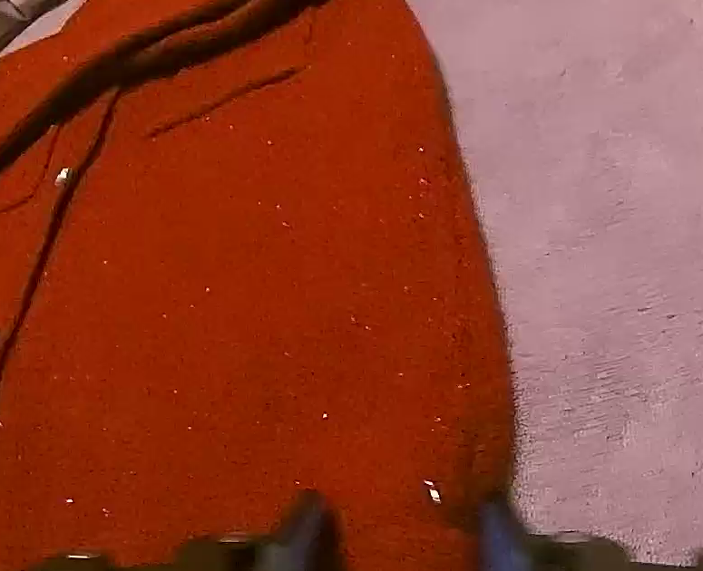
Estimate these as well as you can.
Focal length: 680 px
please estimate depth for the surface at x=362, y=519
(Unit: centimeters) About 13.8cm from the camera.
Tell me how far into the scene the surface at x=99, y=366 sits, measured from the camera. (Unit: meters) About 0.253m from the camera.
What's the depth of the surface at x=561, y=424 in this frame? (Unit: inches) Somewhere near 6.1in.
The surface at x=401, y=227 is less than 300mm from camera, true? Yes
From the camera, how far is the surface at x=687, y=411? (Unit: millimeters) Somewhere near 142mm.
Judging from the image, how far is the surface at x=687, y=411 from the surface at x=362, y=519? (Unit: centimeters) Somewhere around 7.9cm.
